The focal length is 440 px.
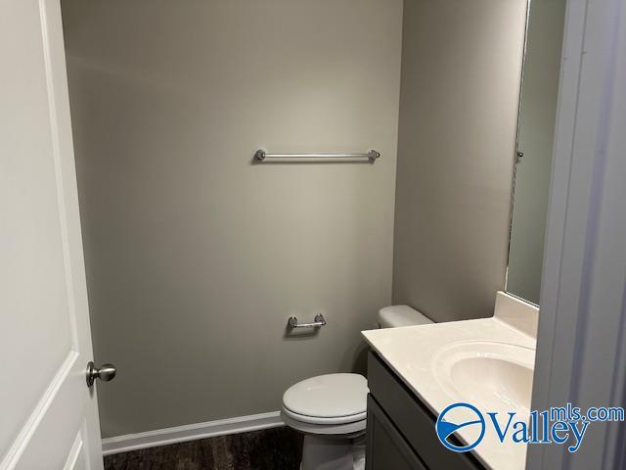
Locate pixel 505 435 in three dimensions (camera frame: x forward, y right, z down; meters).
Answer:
(0.87, 0.38, 0.40)

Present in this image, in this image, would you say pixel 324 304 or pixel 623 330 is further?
pixel 324 304

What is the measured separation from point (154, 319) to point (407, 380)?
143 centimetres

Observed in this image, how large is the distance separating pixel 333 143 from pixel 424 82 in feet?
1.66

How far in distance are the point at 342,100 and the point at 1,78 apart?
66.5 inches

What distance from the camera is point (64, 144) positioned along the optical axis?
901mm

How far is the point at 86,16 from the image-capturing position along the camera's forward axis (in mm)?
1811

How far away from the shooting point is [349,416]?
1.72m

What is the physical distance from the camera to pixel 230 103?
202 centimetres

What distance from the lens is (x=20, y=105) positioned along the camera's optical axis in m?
0.68

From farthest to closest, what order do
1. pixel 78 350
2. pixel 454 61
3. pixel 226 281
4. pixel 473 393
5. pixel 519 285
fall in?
pixel 226 281 → pixel 454 61 → pixel 519 285 → pixel 473 393 → pixel 78 350

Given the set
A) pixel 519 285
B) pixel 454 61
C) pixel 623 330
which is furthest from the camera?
pixel 454 61

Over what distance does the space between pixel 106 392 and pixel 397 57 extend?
217 cm

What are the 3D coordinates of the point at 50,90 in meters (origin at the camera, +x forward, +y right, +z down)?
(0.83, -0.50, -0.27)

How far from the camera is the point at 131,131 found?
1.93 metres

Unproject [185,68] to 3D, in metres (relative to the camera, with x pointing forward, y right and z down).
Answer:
(1.95, -0.57, -0.74)

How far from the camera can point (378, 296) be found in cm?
239

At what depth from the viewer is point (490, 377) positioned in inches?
48.6

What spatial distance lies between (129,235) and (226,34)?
101cm

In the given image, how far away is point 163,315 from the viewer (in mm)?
2115

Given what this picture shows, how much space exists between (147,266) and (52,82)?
132 centimetres

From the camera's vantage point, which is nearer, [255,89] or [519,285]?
[519,285]

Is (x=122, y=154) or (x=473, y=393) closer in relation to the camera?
(x=473, y=393)
